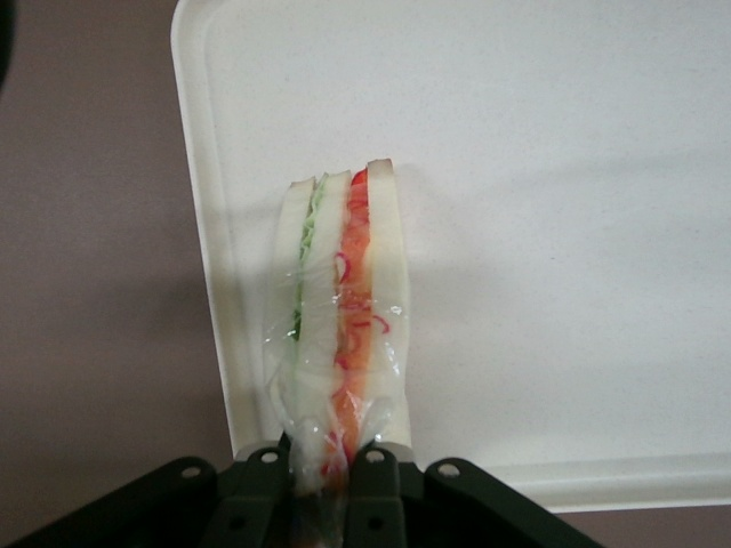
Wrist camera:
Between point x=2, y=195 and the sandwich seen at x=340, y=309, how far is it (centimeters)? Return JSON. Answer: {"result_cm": 20.3}
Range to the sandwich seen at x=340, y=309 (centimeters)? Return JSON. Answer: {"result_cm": 14.5}
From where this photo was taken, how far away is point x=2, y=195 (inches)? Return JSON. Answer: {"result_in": 8.9}
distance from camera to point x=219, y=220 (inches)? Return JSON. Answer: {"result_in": 8.5}
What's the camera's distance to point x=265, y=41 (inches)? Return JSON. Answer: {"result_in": 8.1}
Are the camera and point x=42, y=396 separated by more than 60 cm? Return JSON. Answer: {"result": false}
